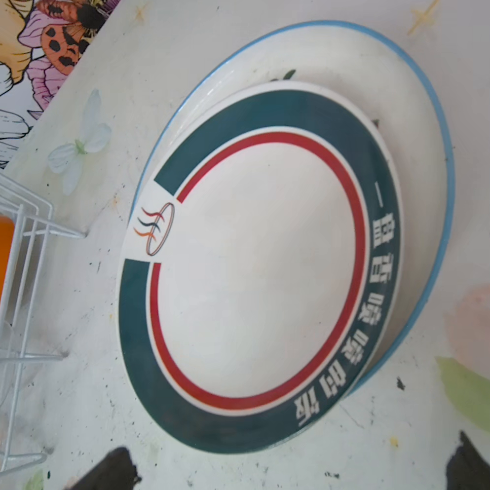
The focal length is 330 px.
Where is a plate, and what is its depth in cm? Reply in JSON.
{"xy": [258, 282], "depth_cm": 18.1}
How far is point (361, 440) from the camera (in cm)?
17.4
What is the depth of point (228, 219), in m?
0.200
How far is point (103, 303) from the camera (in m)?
0.297
